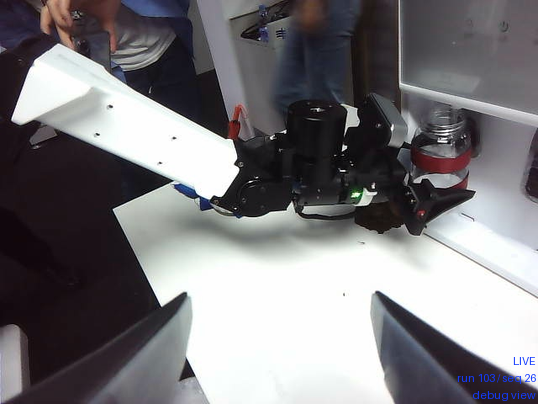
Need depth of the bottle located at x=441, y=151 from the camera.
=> 0.427 meters from the camera.
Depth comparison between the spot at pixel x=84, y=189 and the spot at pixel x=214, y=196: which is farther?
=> The spot at pixel x=84, y=189 lies farther out.
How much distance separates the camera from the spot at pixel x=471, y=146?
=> About 0.433 meters from the camera.
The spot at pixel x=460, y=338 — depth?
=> 0.422 meters, roughly.
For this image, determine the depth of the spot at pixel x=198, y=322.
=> Looks like 0.505 meters.
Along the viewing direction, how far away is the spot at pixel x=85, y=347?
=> Its depth is about 1.437 meters.
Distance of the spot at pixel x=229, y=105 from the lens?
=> Somewhere near 2.502 meters.
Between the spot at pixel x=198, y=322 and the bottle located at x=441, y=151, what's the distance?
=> Approximately 0.365 meters.
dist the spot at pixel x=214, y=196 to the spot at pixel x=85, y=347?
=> About 1.321 meters, straight-line.
